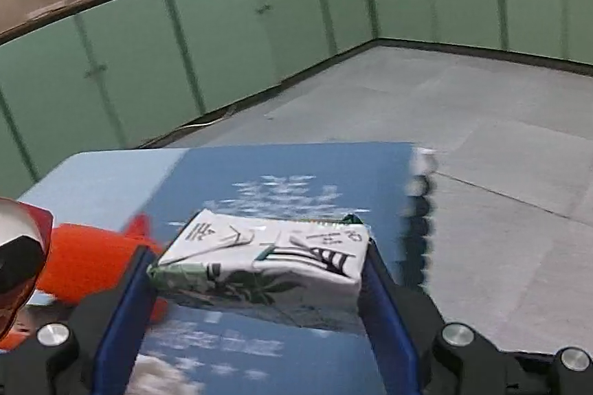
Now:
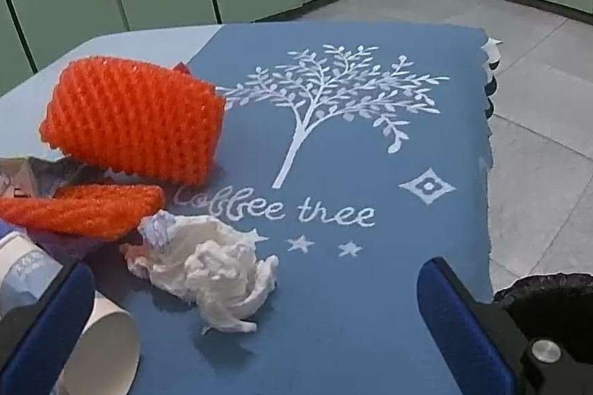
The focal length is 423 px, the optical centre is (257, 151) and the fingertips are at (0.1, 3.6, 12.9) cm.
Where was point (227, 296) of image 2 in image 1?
out of view
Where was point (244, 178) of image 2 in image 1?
[189, 314]
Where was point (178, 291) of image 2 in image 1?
out of view
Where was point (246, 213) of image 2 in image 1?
[188, 343]
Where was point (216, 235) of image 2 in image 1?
[153, 370]
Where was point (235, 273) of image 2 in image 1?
out of view
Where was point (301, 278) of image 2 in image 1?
out of view
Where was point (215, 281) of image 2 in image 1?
out of view
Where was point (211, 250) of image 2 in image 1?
[148, 381]
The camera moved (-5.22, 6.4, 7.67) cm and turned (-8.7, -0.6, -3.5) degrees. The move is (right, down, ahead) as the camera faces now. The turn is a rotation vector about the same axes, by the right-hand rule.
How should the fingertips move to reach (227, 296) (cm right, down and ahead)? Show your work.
In image 1: out of view, so can't triangulate
Depth by eye ≈ 17.1 cm
Right of the camera ≈ -1.3 cm
Down from the camera ≈ 6.2 cm
Offset = (right, down, depth) − fingertips = (-1.3, 6.2, 17.1) − (0.1, 3.6, 12.9) = (-1.4, 2.6, 4.2) cm
Is that point where the fingertips would close? no
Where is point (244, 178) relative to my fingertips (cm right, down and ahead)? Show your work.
In image 1: (189, 314)
Lens distortion: too large to triangulate
Depth by eye ≈ 27.9 cm
Right of the camera = (x − centre x) × depth / focal length = (244 − 257) × 27.9 / 423 = -0.9 cm
Down from the camera = (y − centre y) × depth / focal length = (178 − 151) × 27.9 / 423 = 1.8 cm
Offset = (right, down, depth) − fingertips = (-0.9, 1.8, 27.9) − (0.1, 3.6, 12.9) = (-1.0, -1.8, 15.0) cm
Is that point where the fingertips would close? no
